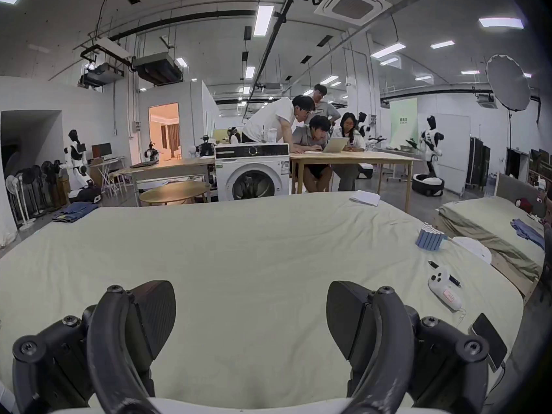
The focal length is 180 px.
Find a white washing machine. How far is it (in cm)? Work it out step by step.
Pixel: (249, 170)
Edges: (215, 173), (289, 168)
Size in pixels = √((289 - 215)² + (173 - 168)²) = 74 px
True size ≈ 57.9 cm
Distance from the camera = focal length × true size / size in pixels = 180 × 57.9 / 74 = 140.8 cm
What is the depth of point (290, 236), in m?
0.592
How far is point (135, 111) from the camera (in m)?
5.013
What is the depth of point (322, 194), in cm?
100.6
